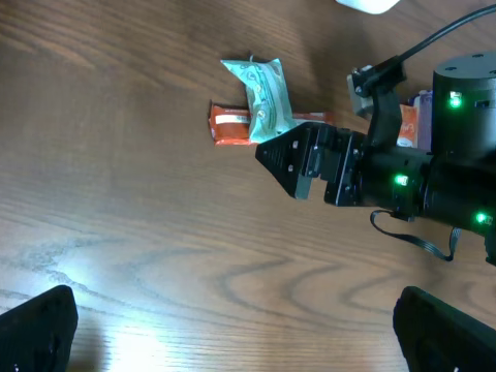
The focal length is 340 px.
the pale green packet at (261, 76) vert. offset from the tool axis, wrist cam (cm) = 1.6 up
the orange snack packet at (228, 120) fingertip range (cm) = 32.8
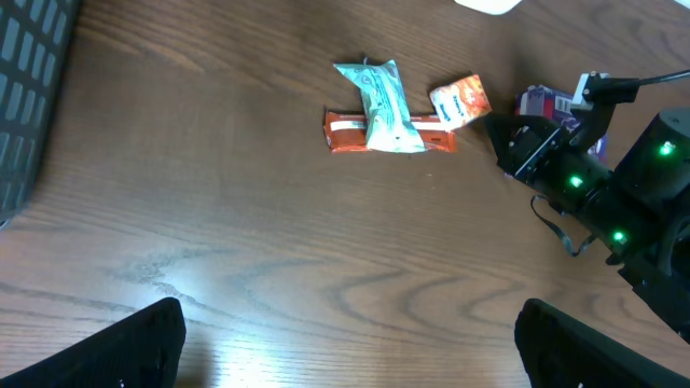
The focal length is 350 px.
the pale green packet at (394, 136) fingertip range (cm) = 30.3
